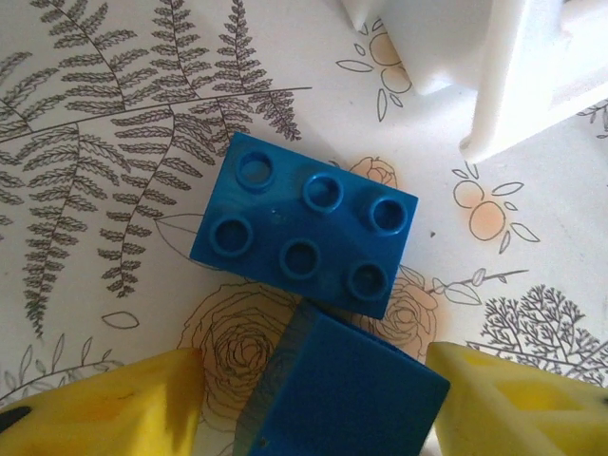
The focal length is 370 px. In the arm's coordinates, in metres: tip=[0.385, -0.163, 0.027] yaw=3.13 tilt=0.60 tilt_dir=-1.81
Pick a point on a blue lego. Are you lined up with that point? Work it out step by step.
Blue lego: pixel (300, 225)
Spot straight below the gripper: (314, 364)
Error right in the image ≈ -0.005 m
Error up in the image ≈ 0.034 m
Image right, in the arm's axes = (cos(yaw), sin(yaw)) = (cos(3.13), sin(3.13)) = (-1.000, 0.012)
Image up, in the arm's axes = (-sin(yaw), cos(yaw)) = (-0.012, -1.000)
Move = error right · image right + error up · image up = -0.005 · (-1.000, 0.012) + 0.034 · (-0.012, -1.000) = (0.005, -0.034) m
Target = tip + move = (0.385, -0.163) + (0.005, -0.034) = (0.390, -0.197) m
Distance to move = √(0.005² + (-0.034)²) = 0.034 m
Lined up (within 0.02 m)? 0.034 ≥ 0.02, so no
